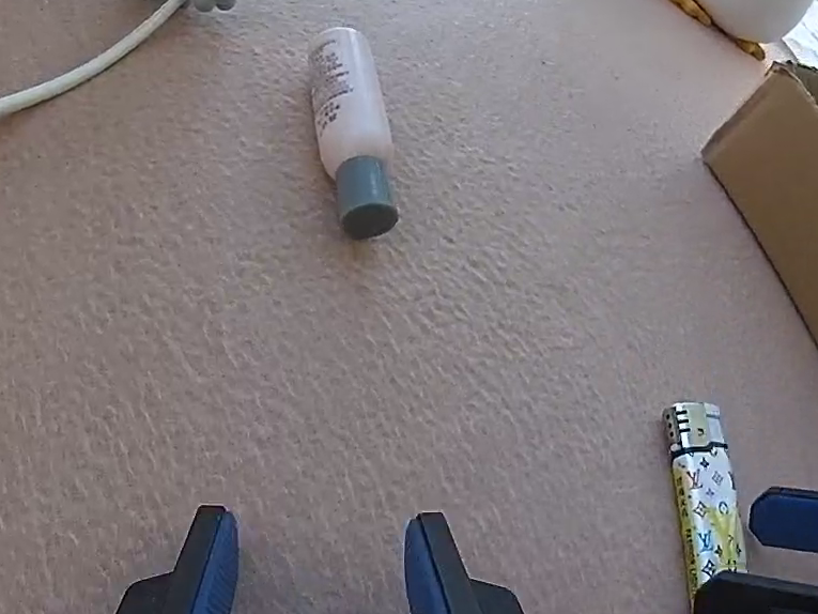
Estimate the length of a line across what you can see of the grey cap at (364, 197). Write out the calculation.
Actual size ~ 2.2 cm
Opposite edges: (354, 157), (374, 236)
Size in the image = sqrt((374 - 354)**2 + (236 - 157)**2) = 81 px
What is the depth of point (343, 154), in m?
0.171
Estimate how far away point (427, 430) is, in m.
0.156
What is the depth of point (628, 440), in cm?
17.3
